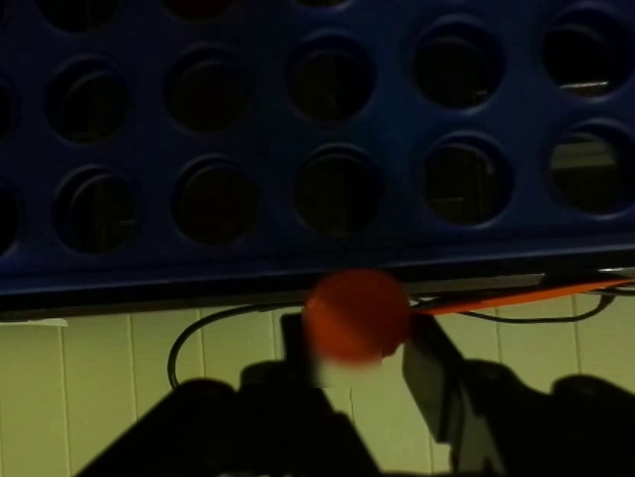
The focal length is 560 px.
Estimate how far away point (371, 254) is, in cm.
15.1
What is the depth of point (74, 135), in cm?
16.3
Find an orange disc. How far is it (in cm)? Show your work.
Location: (356, 306)
Endpoints: (303, 318), (409, 318)
Size in the image = 409 - 303 = 106 px
Actual size ~ 2.9 cm
Depth = focal length * actual size / size in the image = 560 * 2.9 / 106 = 15.3 cm
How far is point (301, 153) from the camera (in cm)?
15.3
